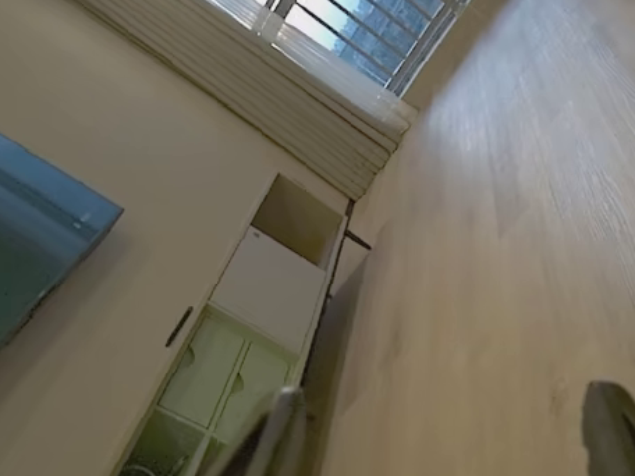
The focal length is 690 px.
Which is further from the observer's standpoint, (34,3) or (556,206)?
(34,3)

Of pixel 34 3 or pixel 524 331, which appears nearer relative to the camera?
pixel 524 331

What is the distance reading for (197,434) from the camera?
1.664m

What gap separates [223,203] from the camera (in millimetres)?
3182

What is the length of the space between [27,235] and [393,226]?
4.185 feet

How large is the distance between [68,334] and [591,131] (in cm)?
158.7

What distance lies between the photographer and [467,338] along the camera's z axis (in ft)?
4.812

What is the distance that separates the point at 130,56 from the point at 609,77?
2762 mm

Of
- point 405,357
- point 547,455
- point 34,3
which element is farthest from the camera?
point 34,3

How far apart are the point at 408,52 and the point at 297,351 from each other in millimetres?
2364

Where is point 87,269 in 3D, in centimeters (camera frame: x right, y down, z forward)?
(-73.8, 11.4, 243.1)

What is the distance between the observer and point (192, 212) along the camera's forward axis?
3.017 m

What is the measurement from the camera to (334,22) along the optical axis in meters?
3.917

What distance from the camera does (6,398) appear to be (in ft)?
6.267

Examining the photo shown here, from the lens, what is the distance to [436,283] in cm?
186.9

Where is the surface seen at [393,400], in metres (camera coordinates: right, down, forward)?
(0.186, 0.402, 1.671)

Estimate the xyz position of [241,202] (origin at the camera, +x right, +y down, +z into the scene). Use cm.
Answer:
(-32.8, -14.8, 327.5)

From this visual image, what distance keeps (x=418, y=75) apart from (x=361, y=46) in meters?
0.380

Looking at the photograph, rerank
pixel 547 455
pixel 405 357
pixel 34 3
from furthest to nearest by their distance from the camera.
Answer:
pixel 34 3 → pixel 405 357 → pixel 547 455

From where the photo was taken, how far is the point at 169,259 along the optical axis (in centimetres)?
268.7

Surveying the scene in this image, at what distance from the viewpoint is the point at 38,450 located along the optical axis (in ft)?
6.048

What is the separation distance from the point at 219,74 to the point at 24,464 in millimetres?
2512
